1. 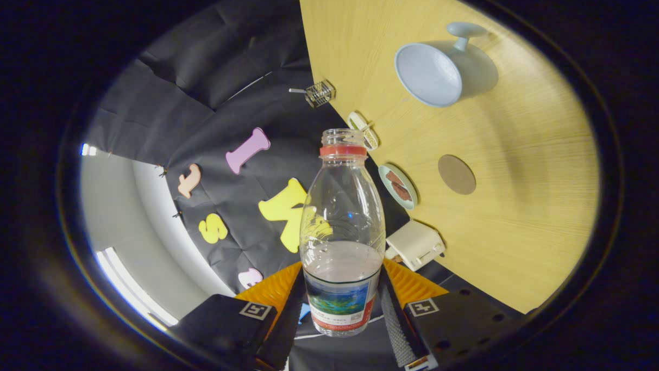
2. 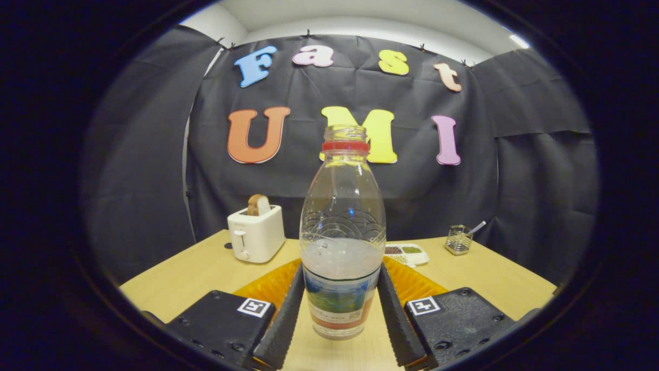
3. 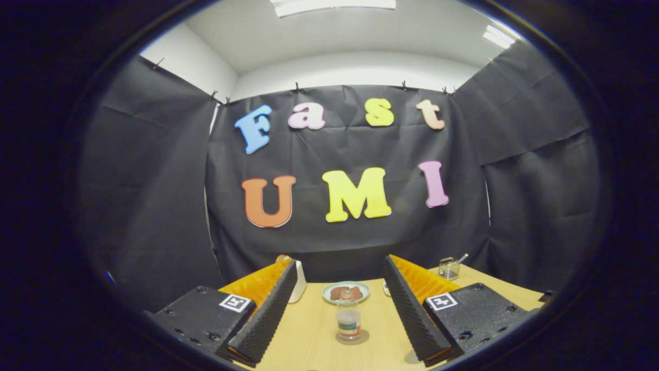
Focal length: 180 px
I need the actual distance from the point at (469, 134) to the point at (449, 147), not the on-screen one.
29.5 centimeters
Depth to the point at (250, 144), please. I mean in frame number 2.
71.9 centimeters
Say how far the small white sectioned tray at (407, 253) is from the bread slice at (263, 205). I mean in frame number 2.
51.6 centimeters
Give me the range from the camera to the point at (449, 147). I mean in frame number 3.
94.8 centimeters
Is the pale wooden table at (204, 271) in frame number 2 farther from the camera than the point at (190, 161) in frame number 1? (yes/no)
no
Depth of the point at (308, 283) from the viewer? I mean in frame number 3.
73.0 centimeters
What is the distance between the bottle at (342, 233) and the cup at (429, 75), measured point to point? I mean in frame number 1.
16.4 centimeters
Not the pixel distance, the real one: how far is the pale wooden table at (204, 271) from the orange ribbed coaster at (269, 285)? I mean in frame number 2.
46.1 centimeters
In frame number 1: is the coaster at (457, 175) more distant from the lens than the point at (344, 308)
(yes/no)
yes
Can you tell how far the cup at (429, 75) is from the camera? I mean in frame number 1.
10.8 centimeters
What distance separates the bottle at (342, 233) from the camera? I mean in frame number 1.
9.4 centimeters
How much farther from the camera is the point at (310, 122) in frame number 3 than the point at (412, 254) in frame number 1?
52.2 centimeters
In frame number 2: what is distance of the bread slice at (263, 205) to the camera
55.5 centimeters
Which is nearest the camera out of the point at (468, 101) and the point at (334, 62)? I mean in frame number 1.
the point at (468, 101)
